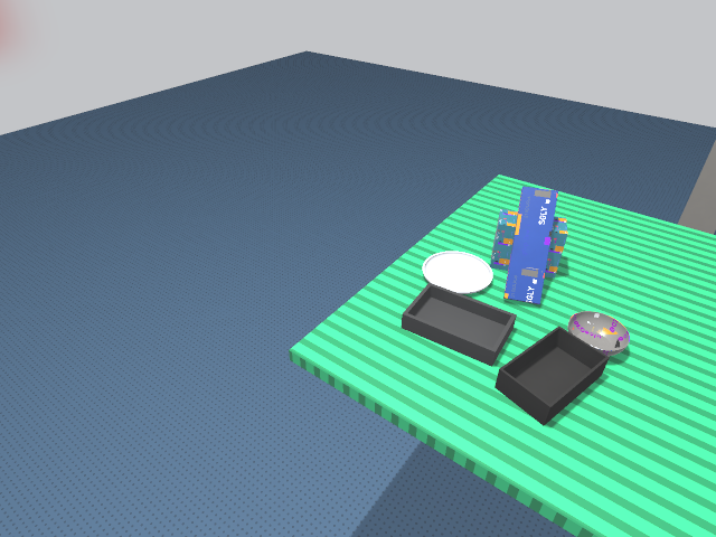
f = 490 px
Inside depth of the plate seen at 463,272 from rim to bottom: 0.5 inches
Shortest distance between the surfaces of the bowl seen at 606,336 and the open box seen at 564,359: 0.3 inches
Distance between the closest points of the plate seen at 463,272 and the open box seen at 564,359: 6.8 inches
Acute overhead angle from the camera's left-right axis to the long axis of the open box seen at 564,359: 38°
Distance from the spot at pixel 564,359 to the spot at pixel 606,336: 4.4 inches
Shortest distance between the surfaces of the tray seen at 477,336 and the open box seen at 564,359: 1.3 inches
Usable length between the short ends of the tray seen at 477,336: 6.4 inches
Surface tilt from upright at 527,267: 42°
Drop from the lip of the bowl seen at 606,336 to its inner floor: 1.2 inches
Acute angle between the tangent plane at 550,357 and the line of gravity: 89°
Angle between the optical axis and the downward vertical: 54°
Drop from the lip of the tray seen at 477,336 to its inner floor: 1.1 inches
